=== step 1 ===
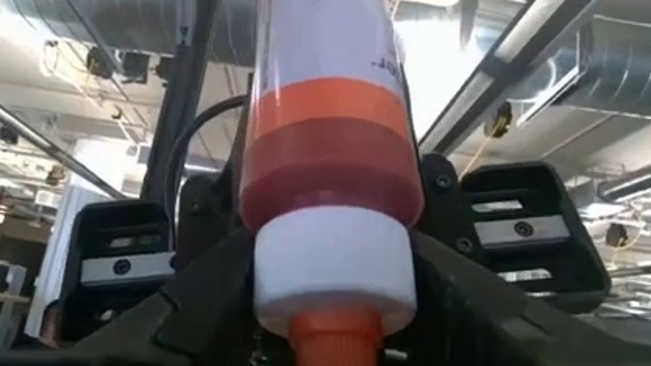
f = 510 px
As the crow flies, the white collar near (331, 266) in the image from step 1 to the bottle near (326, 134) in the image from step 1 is 3 cm.
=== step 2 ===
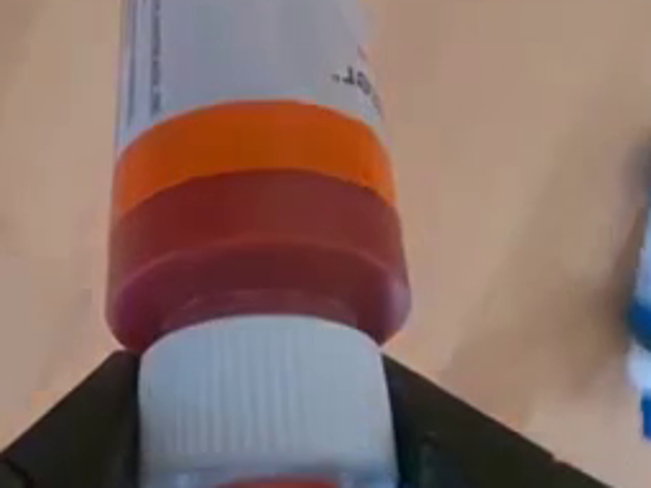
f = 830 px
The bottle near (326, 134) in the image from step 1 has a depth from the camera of 10 cm.
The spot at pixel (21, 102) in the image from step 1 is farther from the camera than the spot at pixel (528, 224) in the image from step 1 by 406 cm.
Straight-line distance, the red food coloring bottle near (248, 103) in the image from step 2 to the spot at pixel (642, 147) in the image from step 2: 26 cm.
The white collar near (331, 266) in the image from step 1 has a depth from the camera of 8 cm.
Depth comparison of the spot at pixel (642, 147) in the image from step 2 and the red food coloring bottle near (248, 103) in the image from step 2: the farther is the spot at pixel (642, 147) in the image from step 2.
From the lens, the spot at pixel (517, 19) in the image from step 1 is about 228 cm away.
